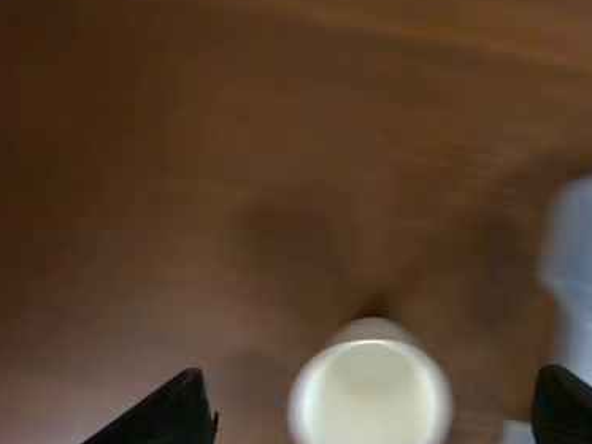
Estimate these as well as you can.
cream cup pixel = column 369, row 411
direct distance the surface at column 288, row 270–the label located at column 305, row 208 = Not visible
